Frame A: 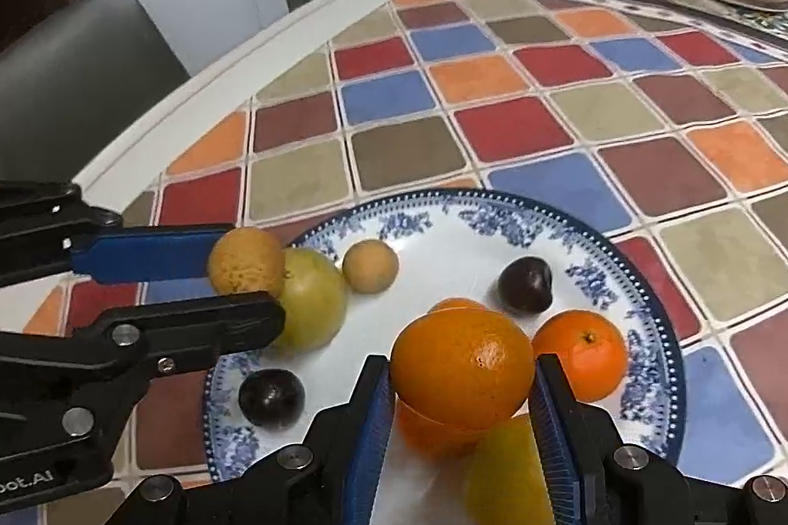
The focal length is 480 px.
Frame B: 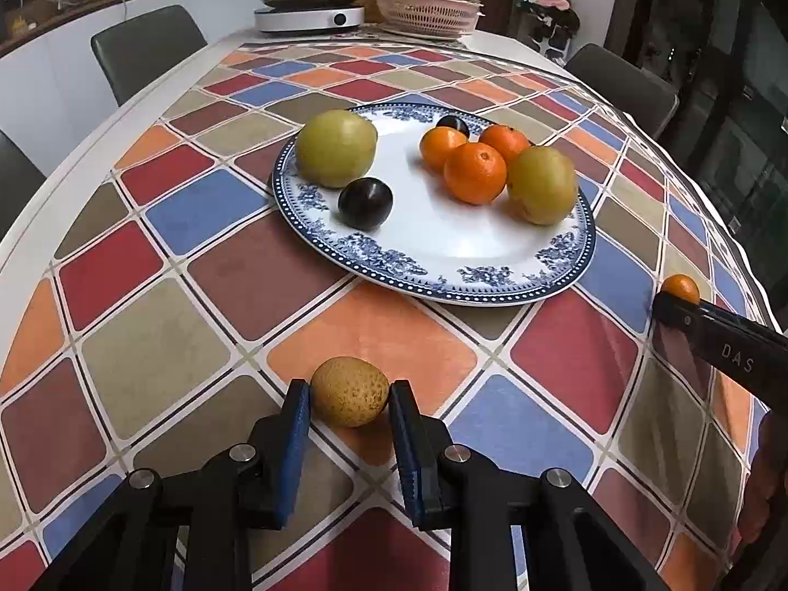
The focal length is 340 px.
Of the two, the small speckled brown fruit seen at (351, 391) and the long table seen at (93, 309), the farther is the long table.
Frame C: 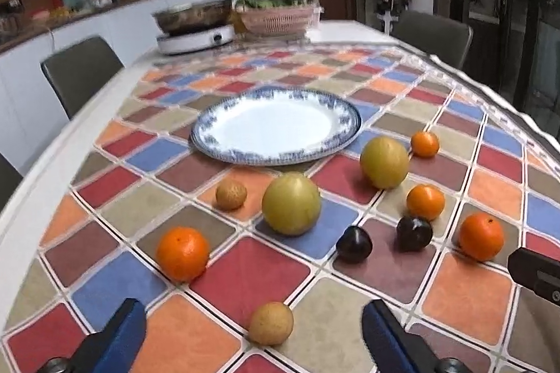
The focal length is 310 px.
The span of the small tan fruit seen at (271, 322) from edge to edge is 2.7 cm.
